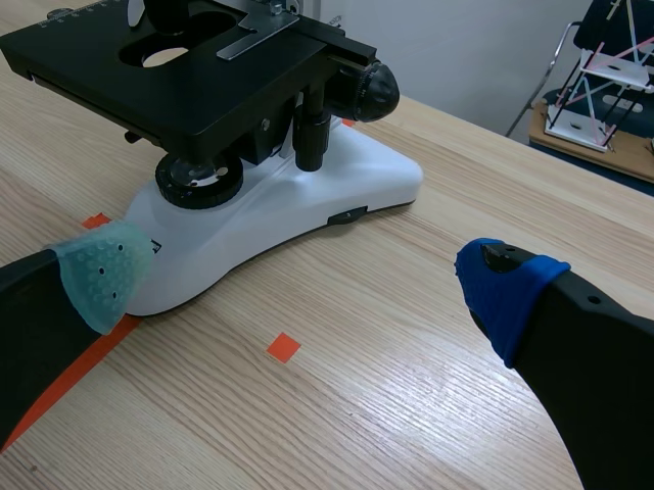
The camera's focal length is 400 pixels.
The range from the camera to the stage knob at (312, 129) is 28 cm.
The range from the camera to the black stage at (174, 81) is 20 cm.
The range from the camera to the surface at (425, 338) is 33 cm.
